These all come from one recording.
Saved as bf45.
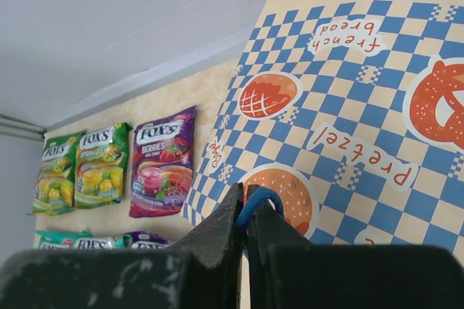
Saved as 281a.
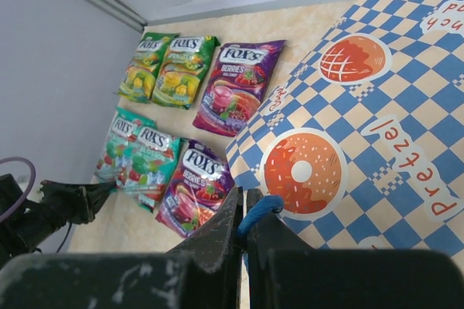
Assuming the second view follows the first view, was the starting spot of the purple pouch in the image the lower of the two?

yes

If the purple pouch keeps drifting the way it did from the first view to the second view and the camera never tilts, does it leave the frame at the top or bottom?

top

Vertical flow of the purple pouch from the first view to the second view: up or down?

up

